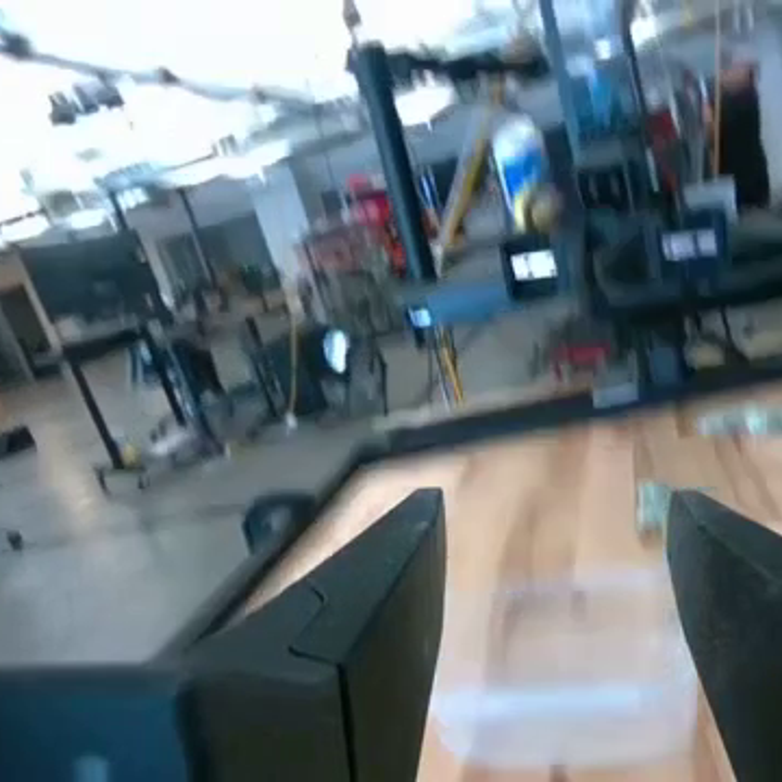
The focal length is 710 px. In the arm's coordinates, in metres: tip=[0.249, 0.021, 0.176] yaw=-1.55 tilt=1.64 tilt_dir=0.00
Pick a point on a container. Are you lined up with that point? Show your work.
Container: pixel (563, 694)
Going straight down, the gripper lands: below the picture
Offset right in the picture ≈ -0.022 m
Offset up in the picture ≈ 0.158 m
Picture right, in the arm's axes = (cos(yaw), sin(yaw)) = (cos(-1.55), sin(-1.55)) = (0.021, -1.000)
Picture up, in the arm's axes = (-sin(yaw), cos(yaw)) = (1.000, 0.021)
Move = offset right × picture right + offset up × picture up = -0.022 × (0.021, -1.000) + 0.158 × (1.000, 0.021) = (0.158, 0.025) m
Goal = tip + move = (0.249, 0.021) + (0.158, 0.025) = (0.407, 0.046) m
Length of the move = √(0.158² + 0.025²) = 0.160 m
Lined up (within 0.02 m)? 0.160 ≥ 0.02, so no
